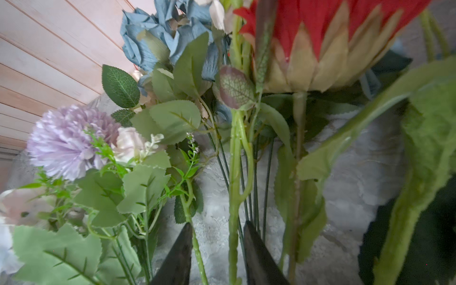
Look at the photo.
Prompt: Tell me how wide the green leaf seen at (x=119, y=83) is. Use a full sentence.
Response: A gripper closing on the green leaf seen at (x=119, y=83) needs an opening of about 3.4 cm.

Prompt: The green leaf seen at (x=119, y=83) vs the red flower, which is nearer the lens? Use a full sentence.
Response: Weighing the green leaf seen at (x=119, y=83) against the red flower for camera distance, the nearer is the red flower.

